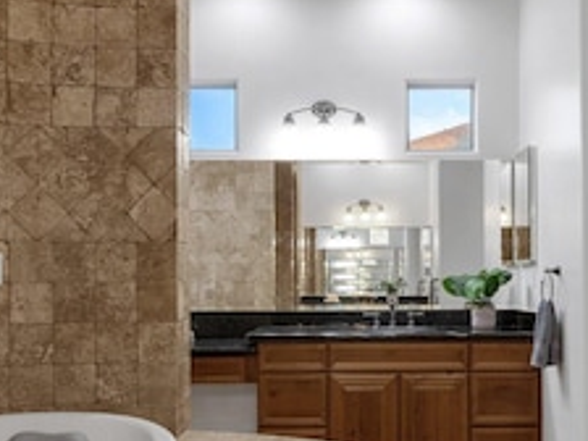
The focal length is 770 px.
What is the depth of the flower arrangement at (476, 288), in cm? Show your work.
Edge pixels: (441, 286), (513, 276)
Physical size: about 38.8 cm
Size in pixels = sqrt((513 - 441)^2 + (286 - 276)^2) = 73 px
Distance from the camera = focal length * physical size / size in pixels = 770 * 38.8 / 73 = 409.3 cm
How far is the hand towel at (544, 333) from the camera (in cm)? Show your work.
Edge pixels: (550, 298), (545, 369)
Physical size: about 31.1 cm
Size in pixels = sqrt((550 - 545)^2 + (369 - 298)^2) = 71 px
Distance from the camera = focal length * physical size / size in pixels = 770 * 31.1 / 71 = 337.3 cm
